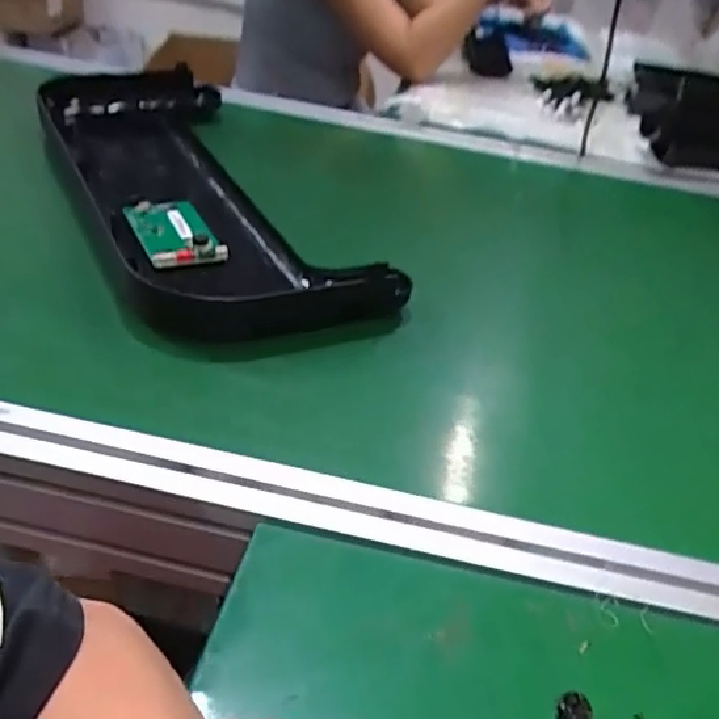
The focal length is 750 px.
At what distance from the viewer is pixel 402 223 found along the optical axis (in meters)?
1.08

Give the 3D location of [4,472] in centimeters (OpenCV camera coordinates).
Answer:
(-20.7, 6.6, 43.9)

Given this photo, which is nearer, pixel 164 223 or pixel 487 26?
pixel 164 223

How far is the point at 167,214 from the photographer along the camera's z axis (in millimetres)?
663

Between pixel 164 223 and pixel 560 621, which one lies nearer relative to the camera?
pixel 560 621

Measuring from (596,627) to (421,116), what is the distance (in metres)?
0.74

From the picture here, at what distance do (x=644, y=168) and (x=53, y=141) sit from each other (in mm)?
663

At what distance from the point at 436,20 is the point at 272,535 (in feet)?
2.56

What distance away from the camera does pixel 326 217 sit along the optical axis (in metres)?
1.06

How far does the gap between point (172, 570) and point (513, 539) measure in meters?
0.20

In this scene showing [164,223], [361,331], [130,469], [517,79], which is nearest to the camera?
[130,469]

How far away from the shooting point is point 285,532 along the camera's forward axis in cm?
40.8

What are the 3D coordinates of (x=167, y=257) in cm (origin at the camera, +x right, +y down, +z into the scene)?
(-15.6, -8.3, 61.3)

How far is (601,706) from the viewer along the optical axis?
341mm

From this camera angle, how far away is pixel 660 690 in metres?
0.35

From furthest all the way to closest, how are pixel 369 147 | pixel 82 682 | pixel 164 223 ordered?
1. pixel 369 147
2. pixel 164 223
3. pixel 82 682

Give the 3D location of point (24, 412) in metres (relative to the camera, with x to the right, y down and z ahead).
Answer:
(-0.201, 0.032, 0.452)

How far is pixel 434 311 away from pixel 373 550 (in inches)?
12.27

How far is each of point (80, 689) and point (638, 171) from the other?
842mm

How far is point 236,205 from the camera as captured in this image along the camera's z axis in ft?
2.42

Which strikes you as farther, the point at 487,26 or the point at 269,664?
the point at 487,26

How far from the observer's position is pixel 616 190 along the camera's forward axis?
0.84 meters

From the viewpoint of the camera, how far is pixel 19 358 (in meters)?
1.17
